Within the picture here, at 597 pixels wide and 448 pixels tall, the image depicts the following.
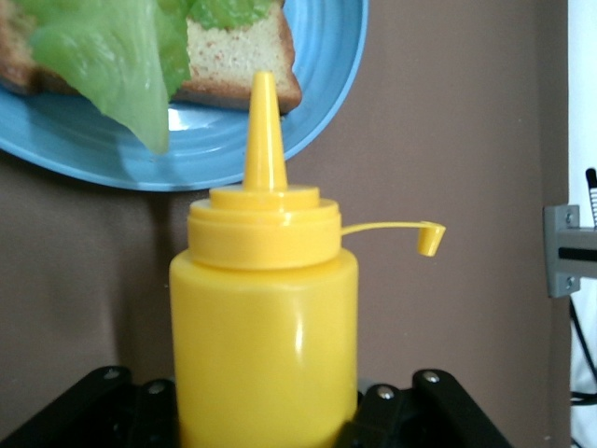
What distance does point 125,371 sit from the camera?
103mm

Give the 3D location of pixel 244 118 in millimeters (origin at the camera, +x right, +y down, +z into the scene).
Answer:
(-27, -51, 171)

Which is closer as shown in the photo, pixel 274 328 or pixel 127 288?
pixel 274 328

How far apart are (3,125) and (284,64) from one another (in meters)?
0.11

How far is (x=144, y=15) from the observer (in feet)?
0.38

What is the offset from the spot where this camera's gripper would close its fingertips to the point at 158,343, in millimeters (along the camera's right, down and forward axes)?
(-56, -4, 4)

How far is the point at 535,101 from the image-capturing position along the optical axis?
1.028ft

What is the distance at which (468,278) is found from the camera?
0.27 meters

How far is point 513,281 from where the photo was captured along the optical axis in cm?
30.1

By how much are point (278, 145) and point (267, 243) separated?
0.03 m

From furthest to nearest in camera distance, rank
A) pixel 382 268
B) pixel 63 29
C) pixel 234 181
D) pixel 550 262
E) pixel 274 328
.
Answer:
1. pixel 550 262
2. pixel 382 268
3. pixel 234 181
4. pixel 63 29
5. pixel 274 328

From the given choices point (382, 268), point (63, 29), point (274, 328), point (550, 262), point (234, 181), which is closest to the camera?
point (274, 328)

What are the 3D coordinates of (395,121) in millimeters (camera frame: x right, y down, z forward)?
(62, -68, 236)

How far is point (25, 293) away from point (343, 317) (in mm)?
133

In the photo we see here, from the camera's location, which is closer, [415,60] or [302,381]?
[302,381]

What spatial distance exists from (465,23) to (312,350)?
11.21 inches

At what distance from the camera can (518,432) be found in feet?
1.01

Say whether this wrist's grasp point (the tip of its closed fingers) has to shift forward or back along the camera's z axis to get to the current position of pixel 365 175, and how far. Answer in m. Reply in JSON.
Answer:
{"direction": "forward", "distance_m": 0.061}

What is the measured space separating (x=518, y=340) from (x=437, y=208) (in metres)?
0.15

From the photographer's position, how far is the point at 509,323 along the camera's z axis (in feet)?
0.98

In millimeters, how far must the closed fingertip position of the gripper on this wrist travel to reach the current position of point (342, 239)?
83

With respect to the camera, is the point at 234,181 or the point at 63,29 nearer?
the point at 63,29

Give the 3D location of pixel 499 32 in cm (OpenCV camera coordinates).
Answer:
(16.0, -15.6, 28.8)

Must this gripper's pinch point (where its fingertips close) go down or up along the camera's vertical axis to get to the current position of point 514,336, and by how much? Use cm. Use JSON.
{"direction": "down", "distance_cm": 3.4}

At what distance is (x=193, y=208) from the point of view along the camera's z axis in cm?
8.8

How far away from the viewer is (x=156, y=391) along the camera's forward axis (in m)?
0.10

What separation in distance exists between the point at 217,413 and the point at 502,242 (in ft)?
0.92
